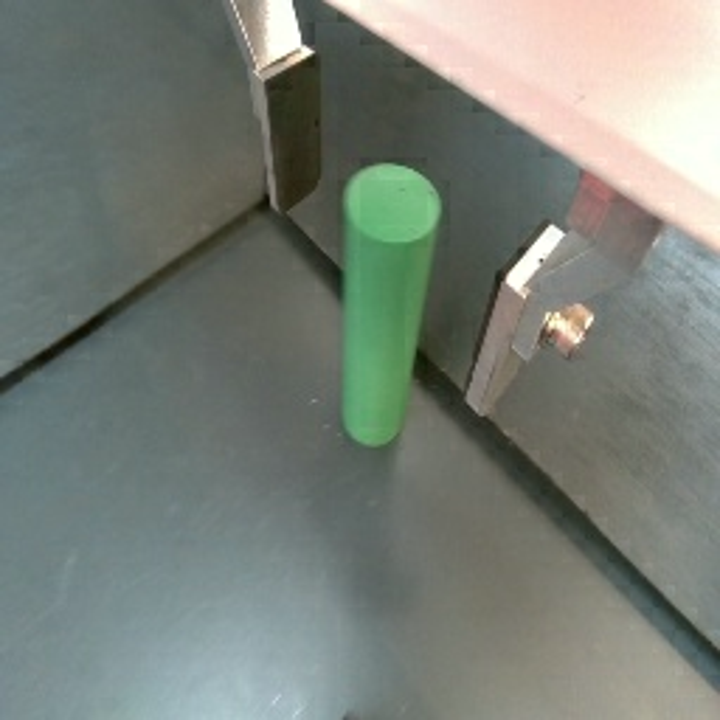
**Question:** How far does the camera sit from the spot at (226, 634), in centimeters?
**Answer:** 17.9

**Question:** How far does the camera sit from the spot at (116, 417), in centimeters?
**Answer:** 22.3

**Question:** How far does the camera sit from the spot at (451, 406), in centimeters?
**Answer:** 23.3

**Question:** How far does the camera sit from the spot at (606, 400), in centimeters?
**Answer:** 19.2

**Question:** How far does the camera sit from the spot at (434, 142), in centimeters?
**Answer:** 23.5

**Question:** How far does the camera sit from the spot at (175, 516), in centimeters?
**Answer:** 20.1

